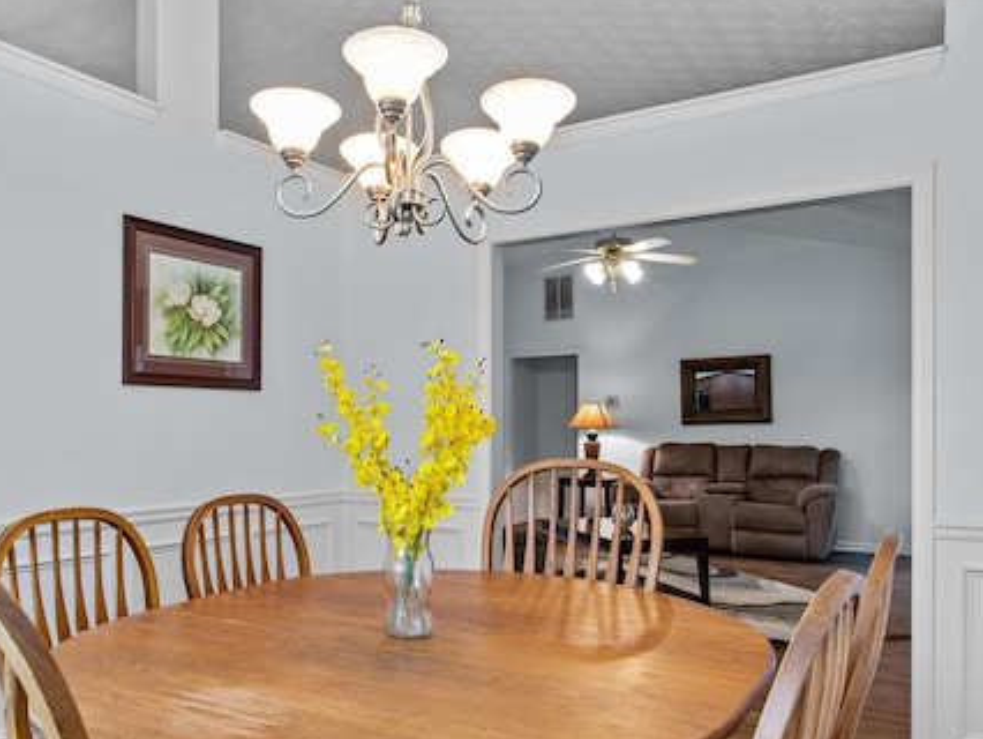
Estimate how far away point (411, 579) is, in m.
1.608
